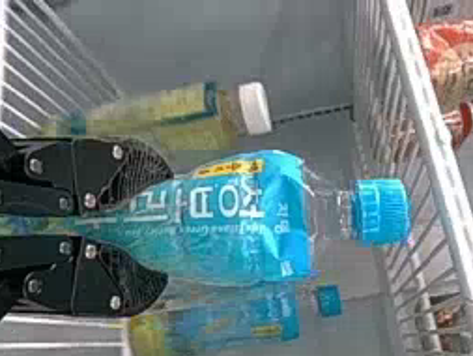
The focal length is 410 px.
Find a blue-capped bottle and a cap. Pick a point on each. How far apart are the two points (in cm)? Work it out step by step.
Blue-capped bottle: pixel (236, 317), depth ~ 38.3 cm
Cap: pixel (253, 100), depth ~ 31.2 cm
Gap across the image ~ 18.5 cm
Depth gap = 38.3 - 31.2 = 7.1 cm
Straight-line distance = sqrt(gap across the image**2 + depth gap**2) = sqrt(18.5**2 + 7.1**2) = 19.8 cm
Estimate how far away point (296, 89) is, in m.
0.55
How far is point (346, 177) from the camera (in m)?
0.61
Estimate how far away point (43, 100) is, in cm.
34.2
